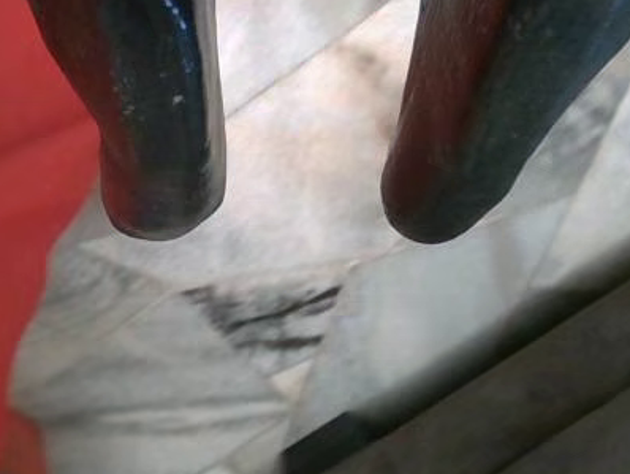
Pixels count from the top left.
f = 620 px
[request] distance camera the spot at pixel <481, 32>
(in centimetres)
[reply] about 6.2 centimetres
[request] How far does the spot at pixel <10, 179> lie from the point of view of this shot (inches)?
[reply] about 13.7 inches
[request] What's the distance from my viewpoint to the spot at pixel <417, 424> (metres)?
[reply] about 0.849 metres
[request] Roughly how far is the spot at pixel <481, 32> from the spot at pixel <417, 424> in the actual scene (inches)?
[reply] about 33.1 inches
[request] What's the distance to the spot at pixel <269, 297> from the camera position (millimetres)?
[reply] about 783 millimetres
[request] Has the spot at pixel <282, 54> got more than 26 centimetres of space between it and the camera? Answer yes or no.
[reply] yes
